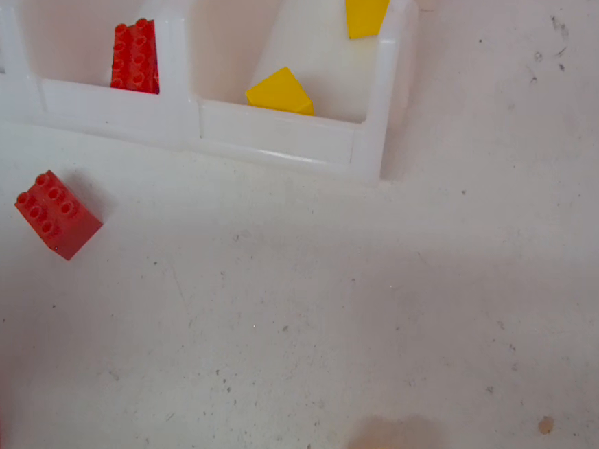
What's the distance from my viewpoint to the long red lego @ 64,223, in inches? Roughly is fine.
It's 12 inches away.

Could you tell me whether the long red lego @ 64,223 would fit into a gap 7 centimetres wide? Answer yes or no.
Yes.

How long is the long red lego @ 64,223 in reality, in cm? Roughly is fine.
Around 5 centimetres long.

